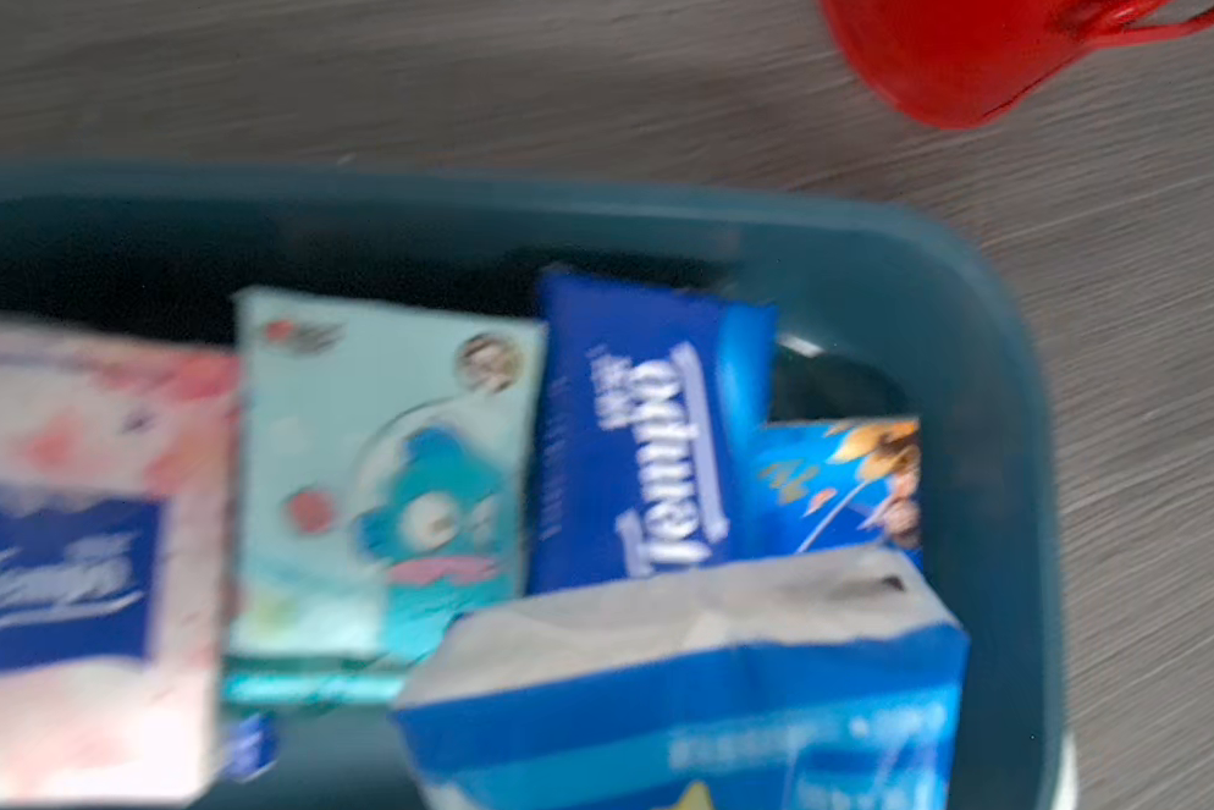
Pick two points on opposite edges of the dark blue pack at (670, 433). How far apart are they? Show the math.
Actual span ≈ 4.6 cm
Edge pixels: (539, 429), (757, 437)
Span in pixels = √((757 - 539)² + (437 - 429)²) = 218 px
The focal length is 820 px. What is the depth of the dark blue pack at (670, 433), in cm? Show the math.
Distance = focal length × actual span / span in pixels = 820 × 4.6 / 218 = 17.3 cm
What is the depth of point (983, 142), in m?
0.27
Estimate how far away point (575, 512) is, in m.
0.16
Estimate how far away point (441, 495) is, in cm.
15.1
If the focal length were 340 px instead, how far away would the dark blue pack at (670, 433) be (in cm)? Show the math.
Distance = focal length × actual span / span in pixels = 340 × 4.6 / 218 = 7.2 cm
